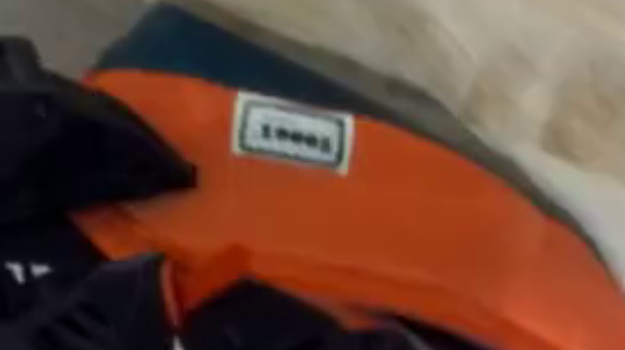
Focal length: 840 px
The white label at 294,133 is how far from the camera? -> 10.1in
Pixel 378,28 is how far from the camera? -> 11.7in
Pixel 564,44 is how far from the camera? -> 12.3in
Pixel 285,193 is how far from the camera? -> 9.7in
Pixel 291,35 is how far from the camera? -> 11.5in
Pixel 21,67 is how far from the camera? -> 7.4in
